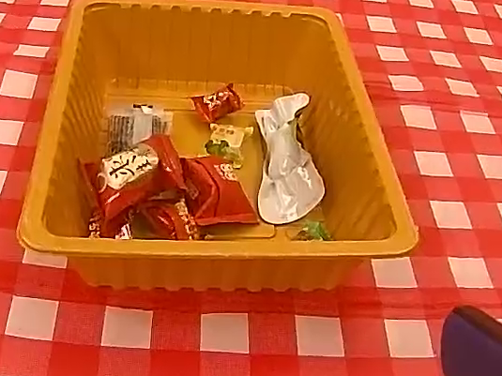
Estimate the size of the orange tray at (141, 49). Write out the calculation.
Actual size ≈ 21.8 cm
Edges: (39, 138), (387, 152)
Size in pixels = √((387 - 39)² + (152 - 138)²) = 348 px
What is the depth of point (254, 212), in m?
0.480
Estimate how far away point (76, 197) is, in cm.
43.2
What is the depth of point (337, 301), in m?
0.422
